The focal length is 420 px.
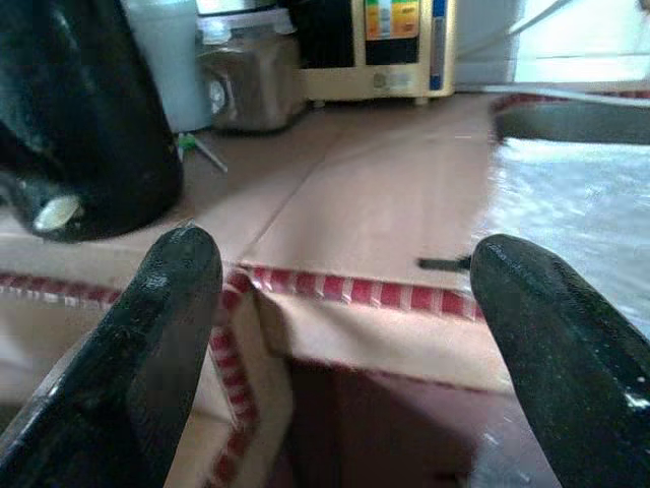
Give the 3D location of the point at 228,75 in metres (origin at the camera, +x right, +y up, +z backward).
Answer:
(-0.127, 0.209, -0.511)

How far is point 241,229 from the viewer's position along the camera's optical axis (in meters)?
0.359

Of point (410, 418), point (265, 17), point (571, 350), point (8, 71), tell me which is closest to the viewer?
point (571, 350)

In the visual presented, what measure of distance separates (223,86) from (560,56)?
0.524 metres

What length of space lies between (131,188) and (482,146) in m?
0.367

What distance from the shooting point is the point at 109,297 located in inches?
11.74

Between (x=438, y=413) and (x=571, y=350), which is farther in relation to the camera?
(x=438, y=413)

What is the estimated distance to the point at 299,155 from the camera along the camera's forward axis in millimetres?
488

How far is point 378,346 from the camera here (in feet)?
0.965

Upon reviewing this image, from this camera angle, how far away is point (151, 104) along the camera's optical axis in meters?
0.366

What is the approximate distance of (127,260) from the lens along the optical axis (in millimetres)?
336

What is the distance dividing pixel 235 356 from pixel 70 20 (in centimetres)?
26.8

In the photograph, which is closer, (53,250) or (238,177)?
(53,250)

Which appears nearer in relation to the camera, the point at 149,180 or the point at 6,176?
the point at 6,176

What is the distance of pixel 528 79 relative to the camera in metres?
0.675

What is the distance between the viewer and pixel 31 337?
35.4cm

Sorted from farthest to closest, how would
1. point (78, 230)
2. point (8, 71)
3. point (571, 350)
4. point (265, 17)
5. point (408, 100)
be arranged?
point (408, 100)
point (265, 17)
point (78, 230)
point (8, 71)
point (571, 350)

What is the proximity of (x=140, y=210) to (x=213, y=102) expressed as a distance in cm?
23.4

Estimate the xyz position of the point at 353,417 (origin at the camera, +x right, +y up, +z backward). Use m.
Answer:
(0.025, -0.184, -0.433)

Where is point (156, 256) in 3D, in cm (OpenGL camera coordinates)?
(-3.6, -0.3, -8.5)

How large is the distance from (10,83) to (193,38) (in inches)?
11.40

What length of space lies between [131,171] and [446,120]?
0.392 m

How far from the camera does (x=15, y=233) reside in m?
0.387
